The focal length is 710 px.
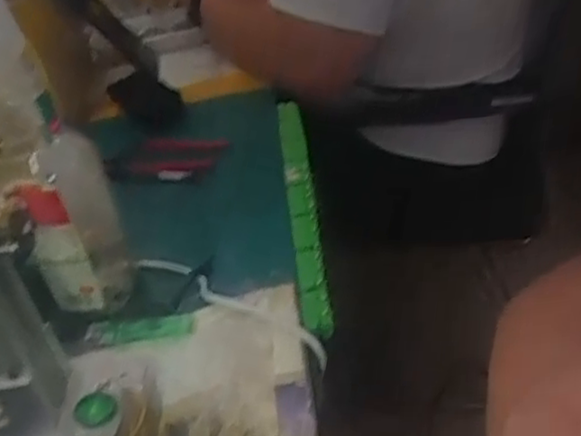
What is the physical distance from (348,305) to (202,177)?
631mm

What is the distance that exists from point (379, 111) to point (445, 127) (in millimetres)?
101

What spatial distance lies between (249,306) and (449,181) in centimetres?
63.6

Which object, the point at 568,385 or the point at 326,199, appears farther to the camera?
the point at 326,199

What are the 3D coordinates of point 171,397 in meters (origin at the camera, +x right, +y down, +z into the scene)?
(-0.077, 0.117, 0.464)

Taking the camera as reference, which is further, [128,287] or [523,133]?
[523,133]

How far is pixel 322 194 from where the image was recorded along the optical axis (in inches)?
42.52

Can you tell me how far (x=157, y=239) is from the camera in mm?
723

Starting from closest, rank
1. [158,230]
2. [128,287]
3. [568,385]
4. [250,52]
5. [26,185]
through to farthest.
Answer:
[568,385] < [26,185] < [128,287] < [158,230] < [250,52]

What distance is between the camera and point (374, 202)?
1086 millimetres

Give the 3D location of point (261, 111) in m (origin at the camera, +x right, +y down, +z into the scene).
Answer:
(-0.030, -0.112, 0.748)

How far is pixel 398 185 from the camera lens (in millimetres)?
1053

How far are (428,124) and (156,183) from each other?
1.453ft

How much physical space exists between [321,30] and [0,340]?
48.0 centimetres

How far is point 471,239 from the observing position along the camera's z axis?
46.35 inches

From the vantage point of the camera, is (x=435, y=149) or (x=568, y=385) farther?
(x=435, y=149)

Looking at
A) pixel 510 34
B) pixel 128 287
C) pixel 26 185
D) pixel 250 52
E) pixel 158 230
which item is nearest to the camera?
pixel 26 185

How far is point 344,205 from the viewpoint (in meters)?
1.085

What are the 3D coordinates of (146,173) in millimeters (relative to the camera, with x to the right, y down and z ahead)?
(-138, -43, 686)

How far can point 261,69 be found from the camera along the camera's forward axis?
875mm

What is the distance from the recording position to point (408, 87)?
0.938 m

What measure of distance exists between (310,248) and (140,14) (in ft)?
1.904

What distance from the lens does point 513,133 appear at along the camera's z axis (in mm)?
1006
